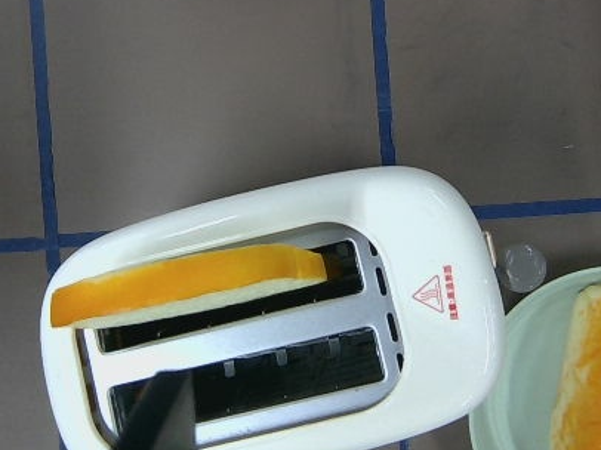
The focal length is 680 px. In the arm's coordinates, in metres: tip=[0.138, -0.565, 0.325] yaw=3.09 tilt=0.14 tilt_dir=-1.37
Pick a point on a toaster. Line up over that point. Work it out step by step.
Toaster: at (354, 361)
Spot straight below the gripper: (386, 271)
Gap right in the picture ≈ -0.016 m
Gap up in the picture ≈ -0.046 m
Picture right, in the arm's axes = (cos(yaw), sin(yaw)) = (cos(3.09), sin(3.09)) = (-0.999, 0.052)
Picture up, in the arm's axes = (-sin(yaw), cos(yaw)) = (-0.052, -0.999)
Move = gap right × picture right + gap up × picture up = -0.016 × (-0.999, 0.052) + (-0.046) × (-0.052, -0.999) = (0.018, 0.045) m
Target = tip + move = (0.138, -0.565) + (0.018, 0.045) = (0.156, -0.520) m
Distance to move = √(0.018² + 0.045²) = 0.048 m
Lined up already (within 0.02 m)? 0.048 ≥ 0.02, so no
